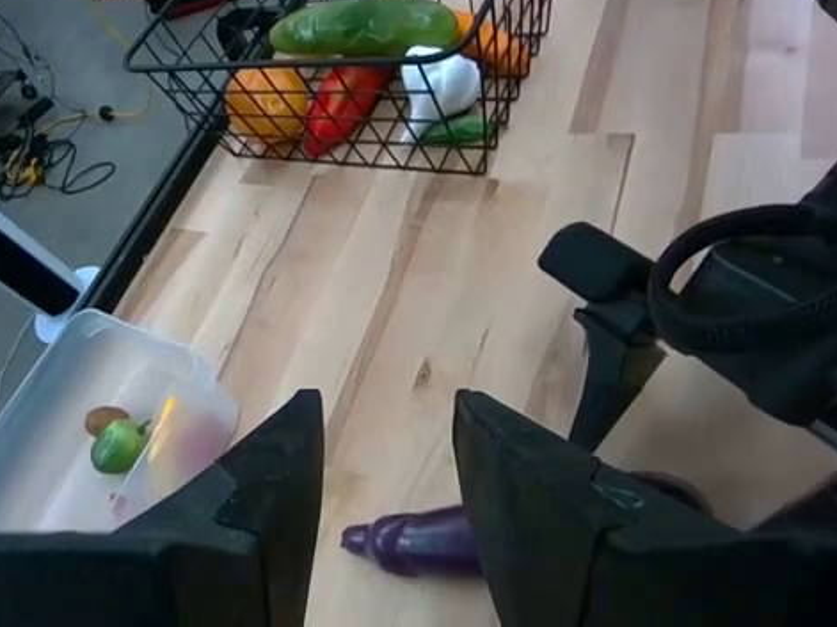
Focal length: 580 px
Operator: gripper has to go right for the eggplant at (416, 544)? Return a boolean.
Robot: True
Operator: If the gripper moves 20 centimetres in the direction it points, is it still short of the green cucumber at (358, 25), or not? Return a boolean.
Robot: True
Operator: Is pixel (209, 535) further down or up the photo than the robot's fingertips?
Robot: Down
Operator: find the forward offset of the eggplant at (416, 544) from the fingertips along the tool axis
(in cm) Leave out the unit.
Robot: 12
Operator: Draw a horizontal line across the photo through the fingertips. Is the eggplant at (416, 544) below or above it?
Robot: Below
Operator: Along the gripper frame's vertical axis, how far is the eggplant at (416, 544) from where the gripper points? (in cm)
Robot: down by 14
